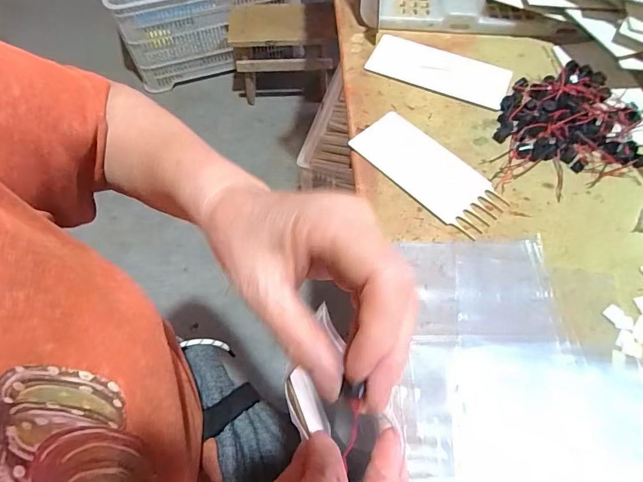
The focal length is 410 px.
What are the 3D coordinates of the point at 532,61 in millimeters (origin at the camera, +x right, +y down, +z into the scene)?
(234, -199, 453)

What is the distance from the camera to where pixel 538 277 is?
334 mm

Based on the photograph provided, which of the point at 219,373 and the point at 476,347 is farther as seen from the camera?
the point at 219,373

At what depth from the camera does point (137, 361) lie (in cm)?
25.3

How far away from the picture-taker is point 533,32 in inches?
18.55

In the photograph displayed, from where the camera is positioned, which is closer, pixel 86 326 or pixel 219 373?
pixel 86 326

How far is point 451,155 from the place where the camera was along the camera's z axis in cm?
39.2

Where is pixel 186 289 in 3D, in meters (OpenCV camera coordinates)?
(-0.357, 0.128, 1.083)

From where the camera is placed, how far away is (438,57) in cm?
45.8

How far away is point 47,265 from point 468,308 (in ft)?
0.937

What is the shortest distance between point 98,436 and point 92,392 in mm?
23

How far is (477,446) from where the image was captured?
27.3cm

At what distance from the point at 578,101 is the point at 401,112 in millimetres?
169

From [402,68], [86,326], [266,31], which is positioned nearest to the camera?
[86,326]

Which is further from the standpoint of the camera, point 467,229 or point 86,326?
point 467,229

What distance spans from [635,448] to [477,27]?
43.0 centimetres

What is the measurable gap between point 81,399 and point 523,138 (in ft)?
1.341

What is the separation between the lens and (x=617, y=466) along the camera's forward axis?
266mm

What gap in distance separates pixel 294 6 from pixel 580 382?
1.343 meters

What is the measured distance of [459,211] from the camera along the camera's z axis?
36.0 cm

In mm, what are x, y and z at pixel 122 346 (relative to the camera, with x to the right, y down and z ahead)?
(-121, 64, 248)

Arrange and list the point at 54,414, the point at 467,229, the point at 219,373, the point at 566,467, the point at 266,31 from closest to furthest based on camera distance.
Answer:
the point at 54,414, the point at 566,467, the point at 467,229, the point at 219,373, the point at 266,31

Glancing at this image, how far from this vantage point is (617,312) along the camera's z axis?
31.9 cm
